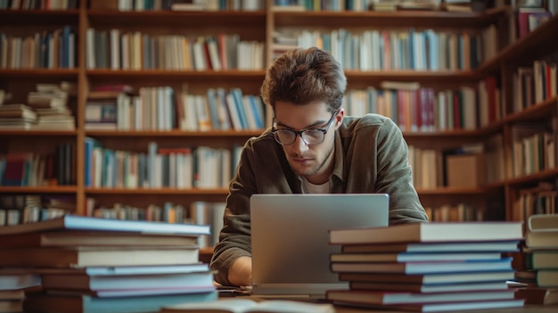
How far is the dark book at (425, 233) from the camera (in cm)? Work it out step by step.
Edges: (329, 234), (522, 230)
Physical span ≈ 28.5 cm
Span in the image = √((522 - 329)² + (234 - 230)²) = 193 px
Focal length ≈ 710 px
Depth = focal length × physical span / span in the image = 710 × 28.5 / 193 = 104.8 cm
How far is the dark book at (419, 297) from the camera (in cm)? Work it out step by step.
Edges: (326, 298), (514, 297)
Physical span ≈ 27.4 cm
Span in the image = √((514 - 326)² + (298 - 297)²) = 188 px
Depth = focal length × physical span / span in the image = 710 × 27.4 / 188 = 103.5 cm
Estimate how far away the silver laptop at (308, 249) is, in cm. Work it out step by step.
Edges: (250, 225), (388, 225)
Physical span ≈ 27.0 cm
Span in the image = 388 - 250 = 138 px
Depth = focal length × physical span / span in the image = 710 × 27.0 / 138 = 138.9 cm
